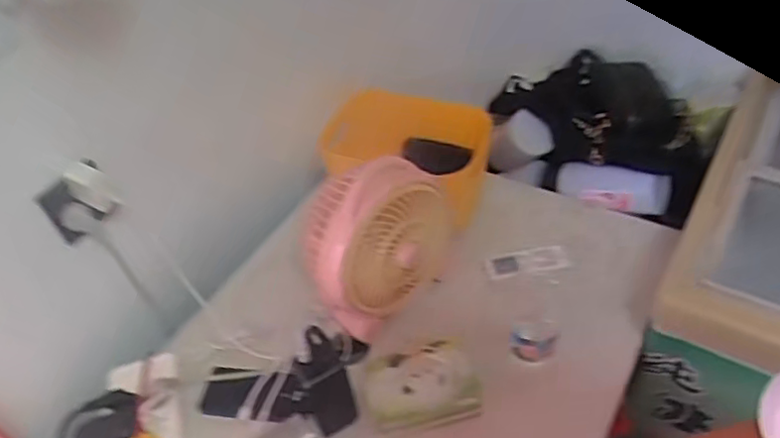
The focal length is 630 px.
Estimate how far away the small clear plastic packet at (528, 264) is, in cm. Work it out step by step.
Opposite edges: (485, 269), (568, 256)
True size ≈ 12.7 cm
Size in pixels = √((568 - 485)² + (269 - 256)²) = 84 px
Distance = focal length · true size / size in pixels = 630 · 12.7 / 84 = 95.2 cm
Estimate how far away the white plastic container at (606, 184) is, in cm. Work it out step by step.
Opposite edges: (557, 177), (669, 198)
True size ≈ 18.8 cm
Size in pixels = √((669 - 557)² + (198 - 177)²) = 114 px
Distance = focal length · true size / size in pixels = 630 · 18.8 / 114 = 103.9 cm
